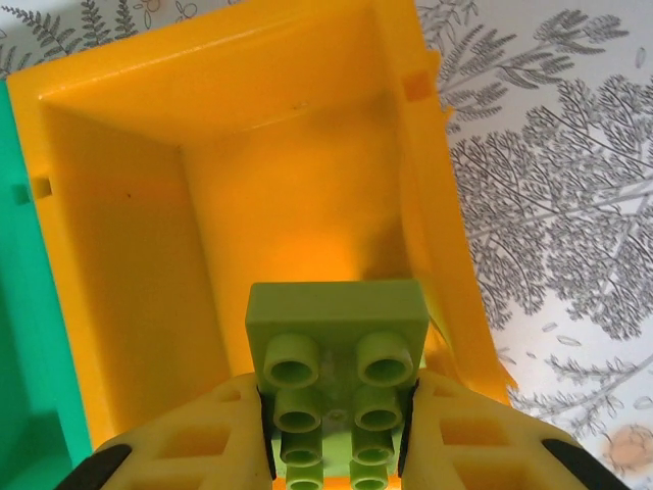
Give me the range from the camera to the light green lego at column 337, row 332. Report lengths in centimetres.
Roughly 7.2 centimetres from the viewpoint.
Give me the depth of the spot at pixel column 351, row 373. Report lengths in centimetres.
Somewhere near 7.8 centimetres.
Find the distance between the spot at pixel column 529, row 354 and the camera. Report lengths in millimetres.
Around 172 millimetres.
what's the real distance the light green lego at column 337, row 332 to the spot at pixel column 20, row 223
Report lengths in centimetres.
About 10.8 centimetres.
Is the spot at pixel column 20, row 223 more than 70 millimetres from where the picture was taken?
yep
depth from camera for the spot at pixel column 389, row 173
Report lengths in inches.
Maybe 6.9 inches.
